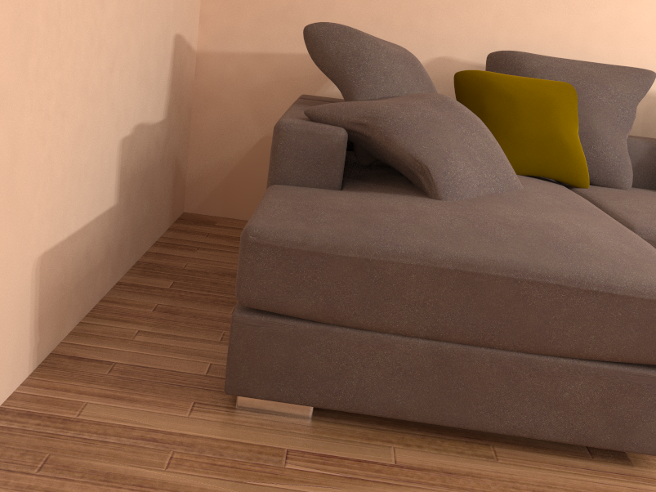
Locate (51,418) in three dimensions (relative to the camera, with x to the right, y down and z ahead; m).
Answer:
(-0.74, 0.46, 1.91)

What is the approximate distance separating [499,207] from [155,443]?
1.28 metres

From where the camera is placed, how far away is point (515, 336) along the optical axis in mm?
1968

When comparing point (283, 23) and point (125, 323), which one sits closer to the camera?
point (125, 323)

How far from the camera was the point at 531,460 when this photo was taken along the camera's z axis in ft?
6.72

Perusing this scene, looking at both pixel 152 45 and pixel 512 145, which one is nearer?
pixel 152 45

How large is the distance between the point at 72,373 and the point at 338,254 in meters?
0.90

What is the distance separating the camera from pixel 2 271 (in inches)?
71.9

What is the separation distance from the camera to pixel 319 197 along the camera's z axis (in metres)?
2.31

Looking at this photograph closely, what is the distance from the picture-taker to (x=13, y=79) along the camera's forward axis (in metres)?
1.73

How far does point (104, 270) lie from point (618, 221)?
1.90 meters

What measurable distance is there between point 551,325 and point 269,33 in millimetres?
2434

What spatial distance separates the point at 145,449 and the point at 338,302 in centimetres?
62

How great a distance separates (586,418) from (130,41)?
1.98 meters

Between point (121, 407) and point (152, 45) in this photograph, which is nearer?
point (121, 407)

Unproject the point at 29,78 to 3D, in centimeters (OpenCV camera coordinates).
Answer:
(-77, -43, 182)

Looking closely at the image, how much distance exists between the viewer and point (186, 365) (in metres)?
2.30

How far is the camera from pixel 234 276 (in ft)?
10.4

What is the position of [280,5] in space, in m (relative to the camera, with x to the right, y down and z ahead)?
(-0.25, -1.26, 3.74)

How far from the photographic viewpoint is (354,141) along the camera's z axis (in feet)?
8.67

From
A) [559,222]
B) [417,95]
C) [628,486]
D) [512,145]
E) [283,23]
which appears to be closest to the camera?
[628,486]

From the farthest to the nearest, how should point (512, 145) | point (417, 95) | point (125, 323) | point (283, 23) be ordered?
point (283, 23), point (512, 145), point (417, 95), point (125, 323)

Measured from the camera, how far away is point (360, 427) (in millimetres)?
2089
